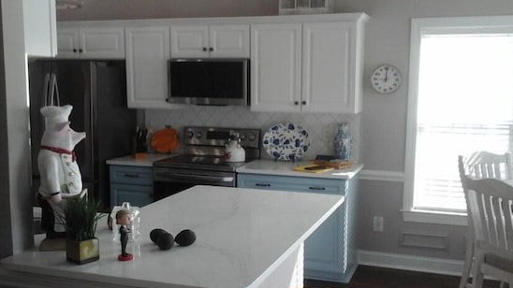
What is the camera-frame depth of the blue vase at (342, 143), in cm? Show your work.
Edge pixels: (343, 122), (343, 160)
Actual span across the view ≈ 30.3 cm
Span in pixels = 160 - 122 = 38 px
Focal length ≈ 570 px
Depth = focal length · actual span / span in pixels = 570 · 30.3 / 38 = 454.5 cm
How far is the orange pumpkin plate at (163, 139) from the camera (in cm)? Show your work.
Edge pixels: (150, 140), (179, 140)
Actual span across the view ≈ 26.3 cm
Span in pixels = 179 - 150 = 29 px
Depth = focal length · actual span / span in pixels = 570 · 26.3 / 29 = 516.9 cm
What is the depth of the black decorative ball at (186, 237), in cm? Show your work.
Edge pixels: (174, 238), (196, 238)
Actual span across the view ≈ 7.6 cm
Span in pixels = 196 - 174 = 22 px
Depth = focal length · actual span / span in pixels = 570 · 7.6 / 22 = 196.9 cm
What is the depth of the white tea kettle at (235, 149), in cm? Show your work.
Edge pixels: (235, 133), (235, 162)
Actual span across the view ≈ 24.1 cm
Span in pixels = 162 - 133 = 29 px
Depth = focal length · actual span / span in pixels = 570 · 24.1 / 29 = 473.7 cm
